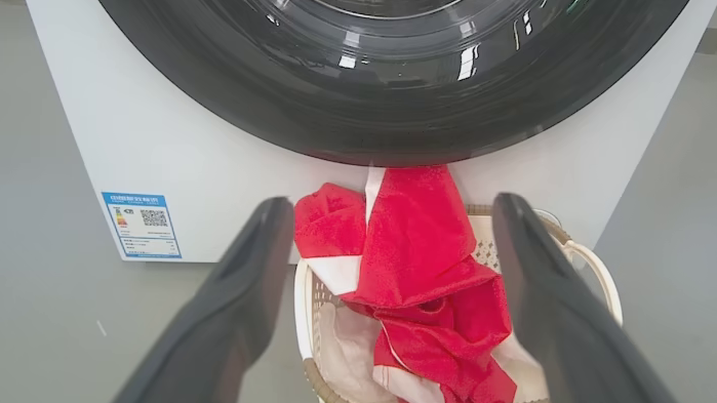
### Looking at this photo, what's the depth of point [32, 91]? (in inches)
Approx. 38.1 inches.

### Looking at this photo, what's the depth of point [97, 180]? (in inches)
Approx. 22.4 inches.

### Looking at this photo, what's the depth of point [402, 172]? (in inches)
Approx. 20.4 inches.

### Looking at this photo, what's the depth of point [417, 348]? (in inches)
Approx. 19.7 inches.

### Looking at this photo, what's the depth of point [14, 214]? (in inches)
Approx. 29.5 inches.

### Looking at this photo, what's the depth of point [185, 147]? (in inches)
Approx. 20.9 inches.

